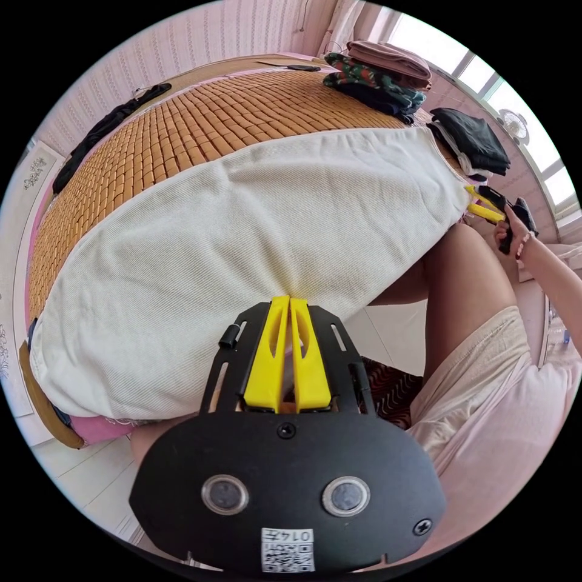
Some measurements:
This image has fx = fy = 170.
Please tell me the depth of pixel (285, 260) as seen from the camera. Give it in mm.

157 mm

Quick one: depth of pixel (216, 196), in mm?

157 mm

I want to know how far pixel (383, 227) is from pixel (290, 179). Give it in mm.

122 mm

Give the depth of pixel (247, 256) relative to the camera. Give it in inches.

6.1 in

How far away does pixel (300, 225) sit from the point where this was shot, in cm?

16.2 cm

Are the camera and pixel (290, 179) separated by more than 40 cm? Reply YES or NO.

NO

